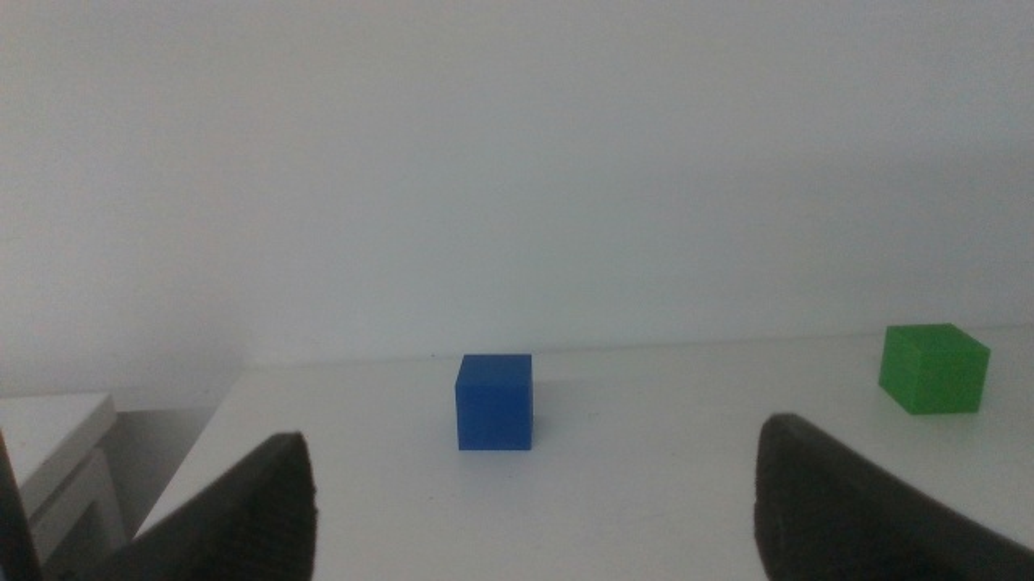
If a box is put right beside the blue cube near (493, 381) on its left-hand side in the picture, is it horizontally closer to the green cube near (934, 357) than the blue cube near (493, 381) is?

No.

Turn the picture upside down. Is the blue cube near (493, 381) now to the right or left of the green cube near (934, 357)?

Right.

